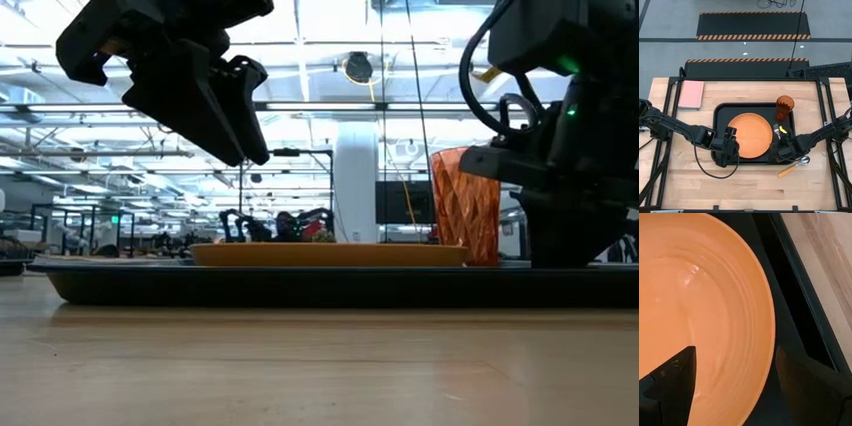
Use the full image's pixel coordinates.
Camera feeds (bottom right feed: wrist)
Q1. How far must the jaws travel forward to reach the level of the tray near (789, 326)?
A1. about 8.2 centimetres

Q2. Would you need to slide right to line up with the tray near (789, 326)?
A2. yep

